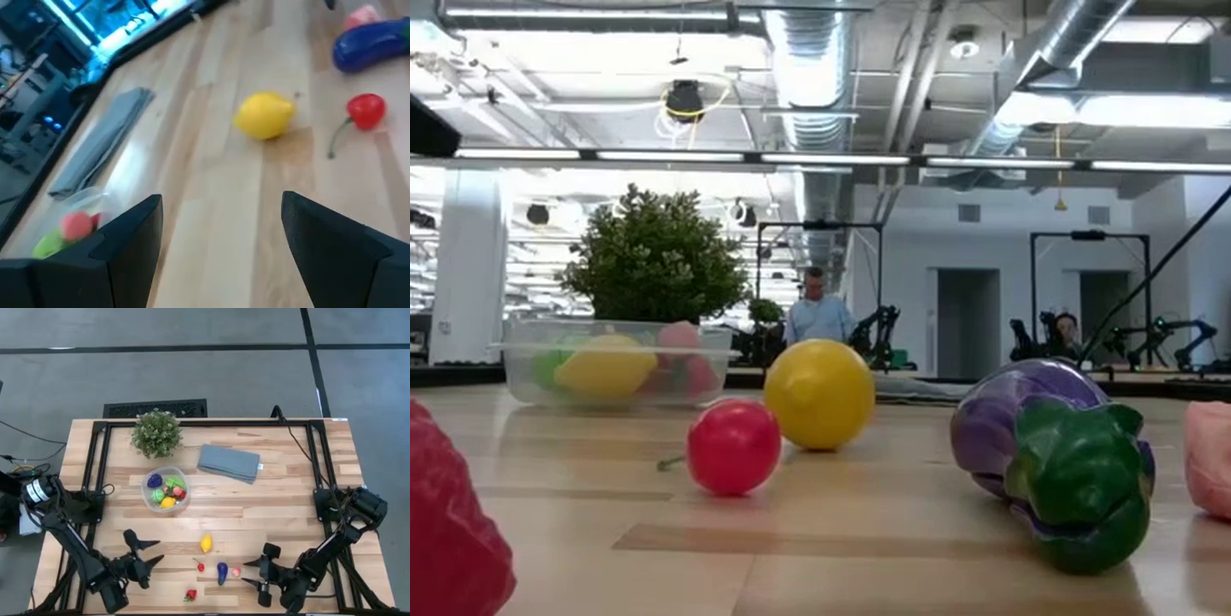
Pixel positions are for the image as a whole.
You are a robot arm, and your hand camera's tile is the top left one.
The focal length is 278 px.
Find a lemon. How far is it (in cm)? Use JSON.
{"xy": [264, 116], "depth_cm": 25.0}
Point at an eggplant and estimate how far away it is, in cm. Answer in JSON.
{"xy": [384, 45], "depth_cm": 23.2}
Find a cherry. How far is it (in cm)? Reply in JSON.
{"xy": [364, 109], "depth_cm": 20.7}
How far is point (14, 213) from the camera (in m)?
0.54
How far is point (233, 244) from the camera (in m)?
0.23
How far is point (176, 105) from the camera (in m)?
0.44
